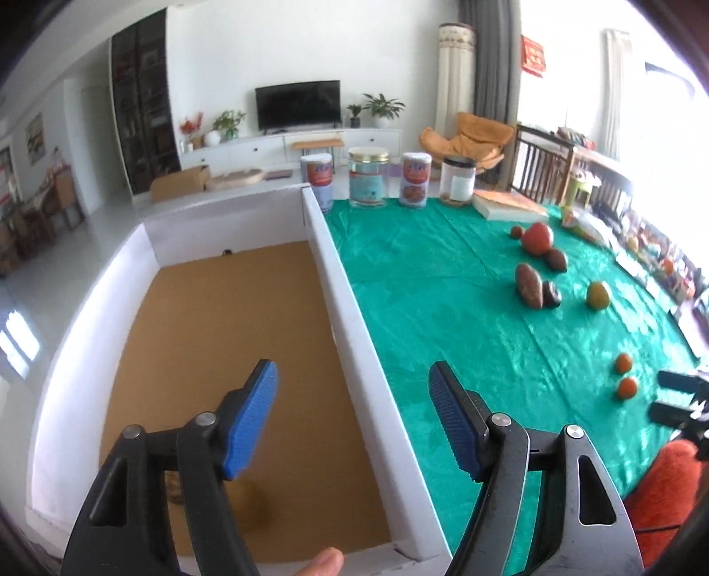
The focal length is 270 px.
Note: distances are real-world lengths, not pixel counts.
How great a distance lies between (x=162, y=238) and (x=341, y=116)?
270.4cm

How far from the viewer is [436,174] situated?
86.48 inches

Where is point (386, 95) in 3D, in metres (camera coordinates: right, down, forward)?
(0.369, -2.076, 2.314)

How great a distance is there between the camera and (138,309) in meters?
0.314

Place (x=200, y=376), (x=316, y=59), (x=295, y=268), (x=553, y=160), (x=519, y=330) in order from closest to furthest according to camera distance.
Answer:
1. (x=200, y=376)
2. (x=519, y=330)
3. (x=295, y=268)
4. (x=553, y=160)
5. (x=316, y=59)

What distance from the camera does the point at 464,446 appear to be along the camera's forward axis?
2.81 inches

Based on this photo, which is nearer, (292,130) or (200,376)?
(200,376)

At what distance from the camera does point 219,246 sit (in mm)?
400

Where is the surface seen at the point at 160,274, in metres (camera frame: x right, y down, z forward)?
(-0.322, -0.031, 0.380)

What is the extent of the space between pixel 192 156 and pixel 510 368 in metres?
3.120

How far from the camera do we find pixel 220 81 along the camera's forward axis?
1.935 m

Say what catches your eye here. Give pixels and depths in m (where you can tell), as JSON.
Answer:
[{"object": "dark fruit", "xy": [173, 488]}, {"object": "white box", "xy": [350, 337], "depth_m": 0.176}, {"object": "tan round fruit", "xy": [251, 505], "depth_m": 0.156}]

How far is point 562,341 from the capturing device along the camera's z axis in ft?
0.925

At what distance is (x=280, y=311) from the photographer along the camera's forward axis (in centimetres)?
32.5

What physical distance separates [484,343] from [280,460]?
0.250 m

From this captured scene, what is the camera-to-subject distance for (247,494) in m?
0.163

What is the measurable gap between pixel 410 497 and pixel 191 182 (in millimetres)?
2855

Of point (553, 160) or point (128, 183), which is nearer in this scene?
point (553, 160)
